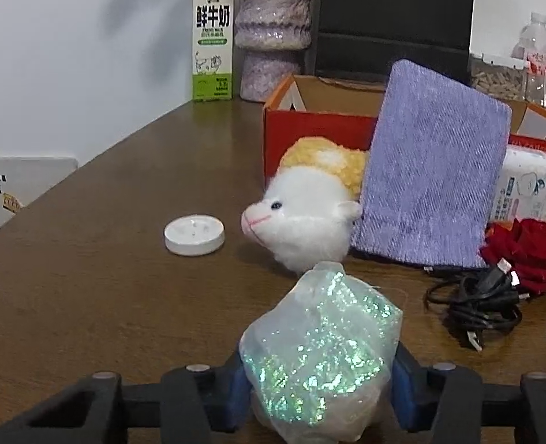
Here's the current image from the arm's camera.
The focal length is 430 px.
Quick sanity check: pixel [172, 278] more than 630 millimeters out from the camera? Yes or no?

No

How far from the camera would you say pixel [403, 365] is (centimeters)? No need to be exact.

11

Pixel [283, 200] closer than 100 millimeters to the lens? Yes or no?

No

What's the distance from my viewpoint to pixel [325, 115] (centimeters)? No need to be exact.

33

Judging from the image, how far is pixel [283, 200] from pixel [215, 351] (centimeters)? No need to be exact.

10

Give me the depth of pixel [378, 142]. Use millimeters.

280

